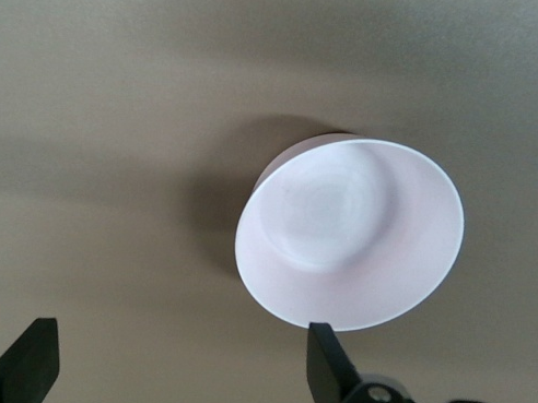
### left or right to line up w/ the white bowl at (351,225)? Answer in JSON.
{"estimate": "right"}

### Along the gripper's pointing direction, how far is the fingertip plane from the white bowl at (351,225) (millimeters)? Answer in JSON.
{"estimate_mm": 113}

